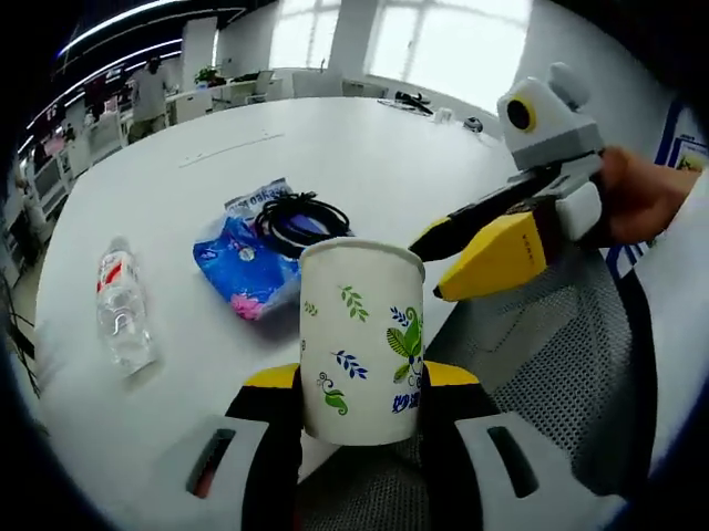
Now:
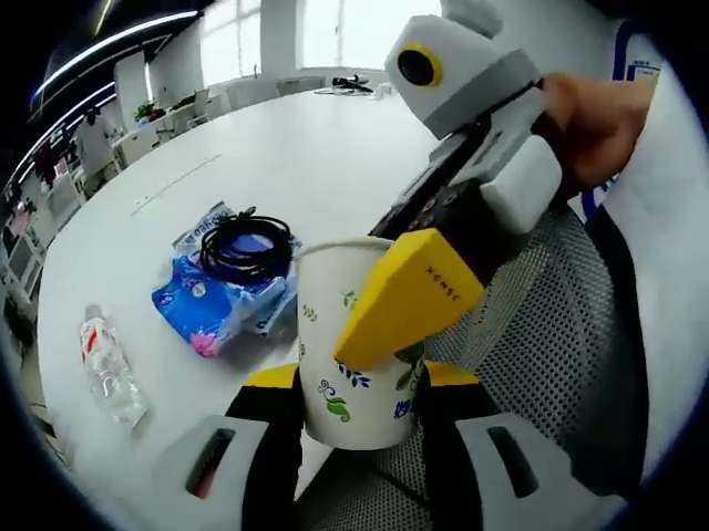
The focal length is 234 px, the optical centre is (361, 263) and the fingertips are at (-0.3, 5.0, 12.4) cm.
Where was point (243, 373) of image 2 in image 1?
[276, 347]
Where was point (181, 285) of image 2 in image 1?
[227, 246]
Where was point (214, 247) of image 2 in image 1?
[271, 218]
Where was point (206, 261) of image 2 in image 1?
[261, 229]
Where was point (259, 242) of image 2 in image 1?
[316, 226]
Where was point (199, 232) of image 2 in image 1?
[256, 201]
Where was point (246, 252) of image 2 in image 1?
[307, 231]
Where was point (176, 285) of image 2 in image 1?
[222, 244]
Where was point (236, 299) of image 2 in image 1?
[292, 272]
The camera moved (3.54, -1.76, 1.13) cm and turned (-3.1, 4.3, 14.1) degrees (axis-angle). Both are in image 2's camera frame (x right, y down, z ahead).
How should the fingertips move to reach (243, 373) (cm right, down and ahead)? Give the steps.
Same point in image 1: (276, 347)
Lens distortion: too large to triangulate
Estimated depth ≈ 17.2 cm
Right of the camera ≈ -10.6 cm
Down from the camera ≈ 9.8 cm
Offset = (right, down, depth) - fingertips = (-10.6, 9.8, 17.2) - (-0.3, 5.0, 12.4) = (-10.3, 4.8, 4.8) cm
Would the fingertips close on that exact spot? no
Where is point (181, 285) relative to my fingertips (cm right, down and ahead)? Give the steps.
Same point in image 1: (227, 246)
Lens distortion: too large to triangulate
Estimated depth ≈ 20.0 cm
Right of the camera ≈ -19.9 cm
Down from the camera ≈ 2.5 cm
Offset = (right, down, depth) - fingertips = (-19.9, 2.5, 20.0) - (-0.3, 5.0, 12.4) = (-19.6, -2.5, 7.6) cm
Would the fingertips close on that exact spot? no
